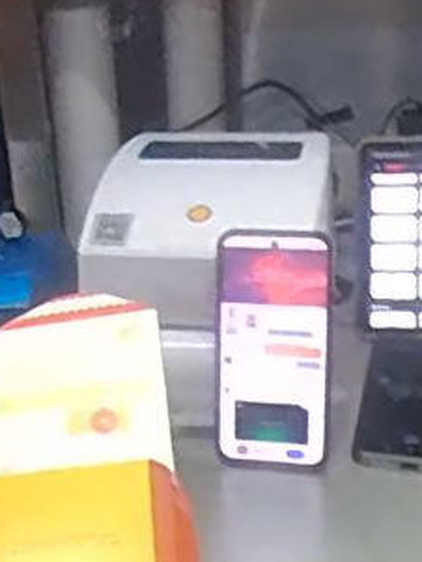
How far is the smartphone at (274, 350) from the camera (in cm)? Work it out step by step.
Opposite edges: (274, 232), (274, 466)
Physical size across the line of sight ~ 16.1 cm
Size in pixels = 466 - 232 = 234 px
Focal length ~ 1050 px
Depth = focal length * physical size / size in pixels = 1050 * 16.1 / 234 = 72.2 cm
